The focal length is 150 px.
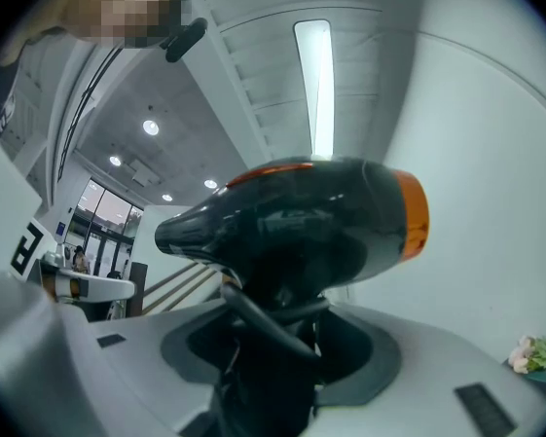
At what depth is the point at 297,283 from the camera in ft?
0.229

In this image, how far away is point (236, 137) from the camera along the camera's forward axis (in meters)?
1.224

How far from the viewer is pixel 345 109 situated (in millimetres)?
1100

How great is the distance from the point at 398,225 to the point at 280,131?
162.2 cm

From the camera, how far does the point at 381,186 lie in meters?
0.059

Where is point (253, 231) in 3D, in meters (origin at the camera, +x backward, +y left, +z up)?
(-0.069, 0.009, -0.006)

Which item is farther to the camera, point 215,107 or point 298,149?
point 298,149

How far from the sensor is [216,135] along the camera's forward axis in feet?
13.806

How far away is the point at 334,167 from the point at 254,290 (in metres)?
0.074

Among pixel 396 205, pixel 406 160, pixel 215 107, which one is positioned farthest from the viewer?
pixel 215 107

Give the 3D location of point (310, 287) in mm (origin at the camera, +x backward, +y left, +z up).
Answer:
(-71, -20, -36)

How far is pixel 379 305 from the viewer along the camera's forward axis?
1300mm

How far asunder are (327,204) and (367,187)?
0.85 inches

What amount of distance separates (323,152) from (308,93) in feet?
1.681

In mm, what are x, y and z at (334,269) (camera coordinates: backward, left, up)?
(-68, -31, -25)

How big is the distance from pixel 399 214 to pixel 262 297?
0.081m

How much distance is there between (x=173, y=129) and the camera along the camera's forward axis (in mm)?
3887

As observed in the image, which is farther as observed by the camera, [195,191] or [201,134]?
[195,191]

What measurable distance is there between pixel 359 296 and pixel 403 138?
2.386m

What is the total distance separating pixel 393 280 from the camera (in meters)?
1.036

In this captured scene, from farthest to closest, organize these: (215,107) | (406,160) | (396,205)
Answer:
(215,107) → (406,160) → (396,205)

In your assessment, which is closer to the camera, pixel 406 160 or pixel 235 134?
pixel 406 160

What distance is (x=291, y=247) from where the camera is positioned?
0.220 feet
